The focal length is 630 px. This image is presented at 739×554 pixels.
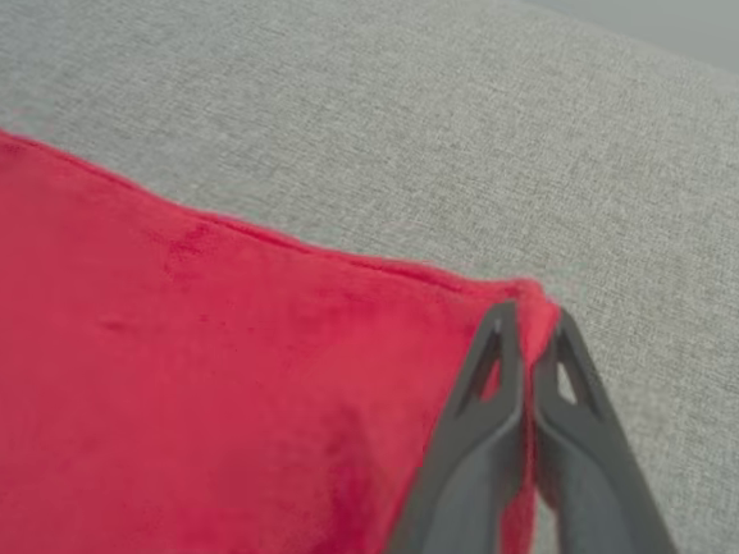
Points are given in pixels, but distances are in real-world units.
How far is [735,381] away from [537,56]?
162mm

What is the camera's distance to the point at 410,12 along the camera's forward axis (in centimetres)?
27.8

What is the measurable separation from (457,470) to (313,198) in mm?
146

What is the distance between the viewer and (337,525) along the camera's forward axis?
0.150 metres

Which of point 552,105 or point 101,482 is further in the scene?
point 552,105

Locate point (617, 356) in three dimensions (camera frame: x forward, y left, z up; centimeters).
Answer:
(17.5, -7.2, -2.4)

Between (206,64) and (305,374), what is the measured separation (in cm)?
13.5

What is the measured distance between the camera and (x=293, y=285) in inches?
7.31

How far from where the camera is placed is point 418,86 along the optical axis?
0.243 meters

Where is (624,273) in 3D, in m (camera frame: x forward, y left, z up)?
(0.191, -0.081, 0.001)

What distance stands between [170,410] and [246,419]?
0.018 meters

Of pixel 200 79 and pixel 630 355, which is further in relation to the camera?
pixel 200 79

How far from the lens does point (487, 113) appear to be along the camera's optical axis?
0.236 meters

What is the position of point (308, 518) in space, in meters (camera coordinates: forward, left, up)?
(0.151, 0.013, -0.056)

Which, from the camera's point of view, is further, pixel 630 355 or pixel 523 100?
pixel 523 100

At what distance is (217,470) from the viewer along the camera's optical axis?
0.159 m

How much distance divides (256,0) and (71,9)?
0.068 metres

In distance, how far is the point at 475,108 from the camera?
23.7 cm

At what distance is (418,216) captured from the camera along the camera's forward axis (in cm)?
20.4

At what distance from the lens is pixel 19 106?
0.232 m

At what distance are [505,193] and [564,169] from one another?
0.027 metres
